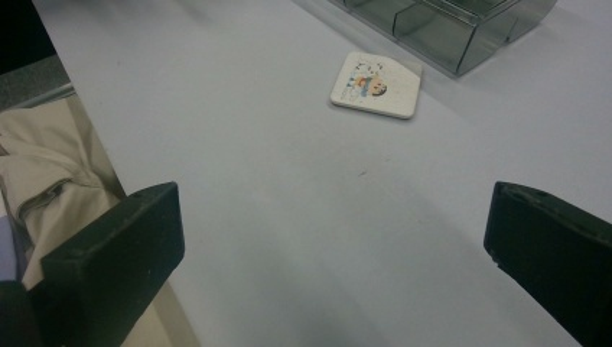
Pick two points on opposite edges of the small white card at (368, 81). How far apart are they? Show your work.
Physical size ~ 5.6 cm
Edge pixels: (339, 76), (417, 92)
Size in pixels = sqrt((417 - 339)**2 + (92 - 76)**2) = 80 px
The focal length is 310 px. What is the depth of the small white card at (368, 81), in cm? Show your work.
Depth = focal length * physical size / size in pixels = 310 * 5.6 / 80 = 21.7 cm
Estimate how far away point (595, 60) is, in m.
0.233
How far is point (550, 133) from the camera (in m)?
0.199
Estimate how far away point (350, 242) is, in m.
0.167
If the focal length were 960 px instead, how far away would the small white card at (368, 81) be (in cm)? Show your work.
Depth = focal length * physical size / size in pixels = 960 * 5.6 / 80 = 67.2 cm
